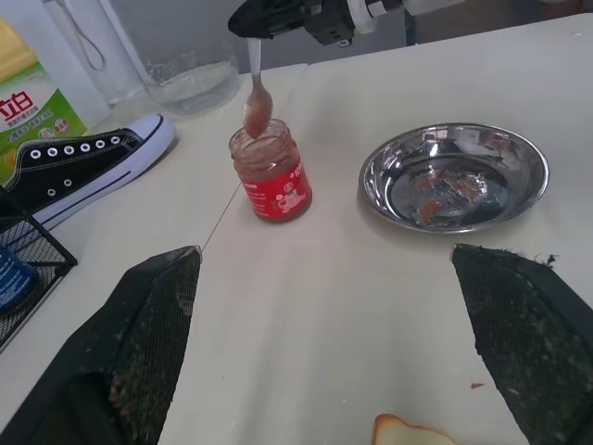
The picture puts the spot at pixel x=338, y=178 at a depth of 15 in.
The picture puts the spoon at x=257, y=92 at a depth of 11 in.
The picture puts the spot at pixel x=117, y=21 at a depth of 30 in.
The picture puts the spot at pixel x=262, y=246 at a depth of 13 in.
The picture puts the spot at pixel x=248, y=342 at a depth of 10 in.
